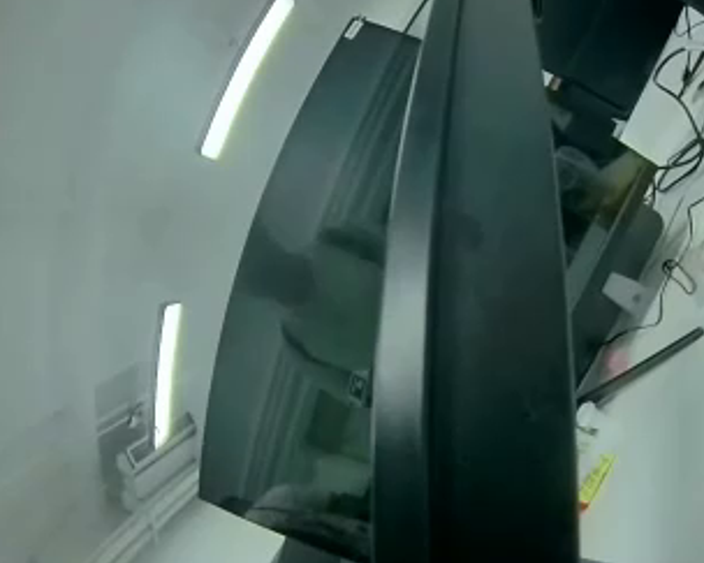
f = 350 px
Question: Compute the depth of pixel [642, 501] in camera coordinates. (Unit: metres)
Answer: That's 0.192 metres.

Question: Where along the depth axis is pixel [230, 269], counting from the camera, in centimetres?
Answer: The depth is 352.4 centimetres.

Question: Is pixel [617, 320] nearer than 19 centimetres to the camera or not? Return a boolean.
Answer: False

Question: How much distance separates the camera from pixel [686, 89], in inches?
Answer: 19.6 inches or so.

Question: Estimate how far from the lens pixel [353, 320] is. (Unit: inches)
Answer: About 15.3 inches from the camera.

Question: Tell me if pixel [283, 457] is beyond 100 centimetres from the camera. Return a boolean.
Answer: False

